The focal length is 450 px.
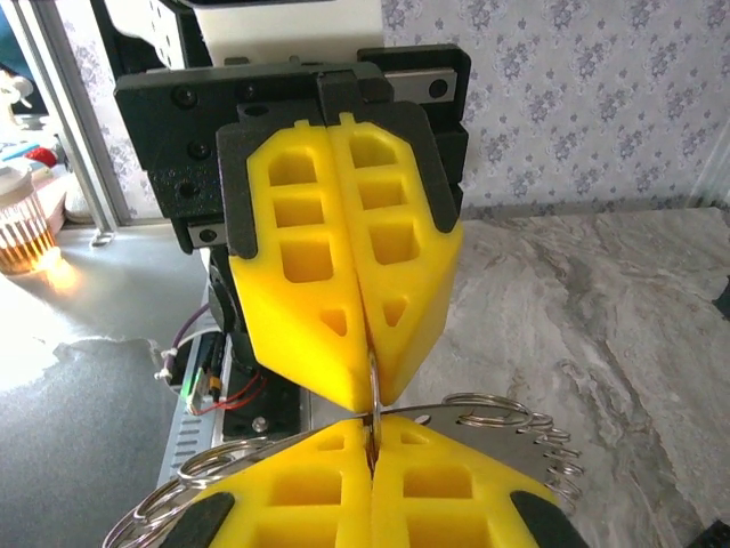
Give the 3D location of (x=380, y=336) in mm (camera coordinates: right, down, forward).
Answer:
(3, 12, 87)

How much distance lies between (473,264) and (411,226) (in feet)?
1.768

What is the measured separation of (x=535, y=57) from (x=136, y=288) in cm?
63.1

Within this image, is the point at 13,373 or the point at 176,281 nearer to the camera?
the point at 13,373

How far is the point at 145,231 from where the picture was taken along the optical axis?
678mm

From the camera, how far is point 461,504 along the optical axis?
6.1cm

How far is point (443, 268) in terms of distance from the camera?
0.095 m

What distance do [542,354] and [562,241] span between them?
249 millimetres

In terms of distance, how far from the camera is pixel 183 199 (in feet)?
0.445

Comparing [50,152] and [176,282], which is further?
[50,152]

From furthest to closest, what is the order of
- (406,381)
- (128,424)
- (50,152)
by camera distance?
(50,152) > (128,424) > (406,381)

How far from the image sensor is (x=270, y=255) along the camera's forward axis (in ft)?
0.301

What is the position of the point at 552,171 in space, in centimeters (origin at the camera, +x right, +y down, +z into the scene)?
(31.3, -17.3, 74.7)

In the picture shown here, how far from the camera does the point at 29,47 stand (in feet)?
1.699

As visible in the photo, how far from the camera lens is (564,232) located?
69.0 centimetres

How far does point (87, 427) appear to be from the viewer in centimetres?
41.1

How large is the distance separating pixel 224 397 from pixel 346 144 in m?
0.388
